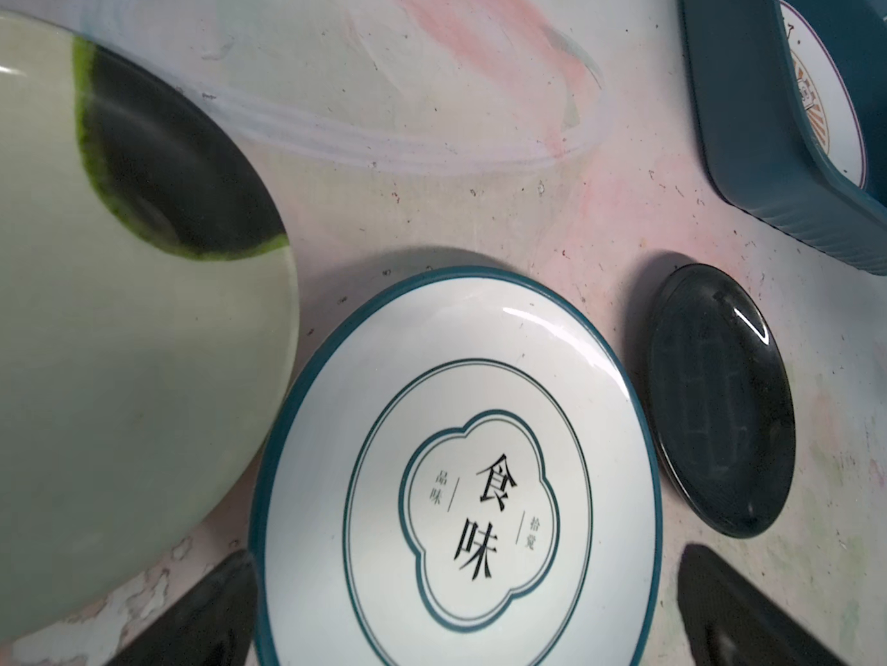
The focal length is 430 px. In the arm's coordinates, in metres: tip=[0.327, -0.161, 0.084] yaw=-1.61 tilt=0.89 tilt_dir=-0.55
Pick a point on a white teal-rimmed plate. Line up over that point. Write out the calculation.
White teal-rimmed plate: at (459, 501)
Where the gripper would land: (353, 523)
Gap right in the picture ~ 0.043 m
Gap up in the picture ~ 0.004 m
Picture right, in the arm's axes = (cos(yaw), sin(yaw)) = (cos(-1.61), sin(-1.61)) = (-0.039, -0.999)
Picture up, in the arm's axes = (-sin(yaw), cos(yaw)) = (0.999, -0.039)
Move = gap right * picture right + gap up * picture up = 0.043 * (-0.039, -0.999) + 0.004 * (0.999, -0.039) = (0.002, -0.043) m
Target = tip + move = (0.327, -0.161) + (0.002, -0.043) = (0.329, -0.204) m
Length of the move = sqrt(0.002**2 + (-0.043)**2) = 0.043 m
Lined up to begin with (within 0.02 m)? 0.043 >= 0.02, so no
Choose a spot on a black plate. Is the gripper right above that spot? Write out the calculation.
Black plate: at (720, 410)
Where the gripper would land: (353, 523)
Gap right in the picture ~ 0.230 m
Gap up in the picture ~ 0.045 m
Picture right, in the arm's axes = (cos(yaw), sin(yaw)) = (cos(-1.61), sin(-1.61)) = (-0.039, -0.999)
Picture up, in the arm's axes = (-sin(yaw), cos(yaw)) = (0.999, -0.039)
Move = gap right * picture right + gap up * picture up = 0.230 * (-0.039, -0.999) + 0.045 * (0.999, -0.039) = (0.036, -0.232) m
Target = tip + move = (0.327, -0.161) + (0.036, -0.232) = (0.363, -0.393) m
Length of the move = sqrt(0.036**2 + (-0.232)**2) = 0.235 m
Lined up (within 0.02 m)? 0.235 >= 0.02, so no
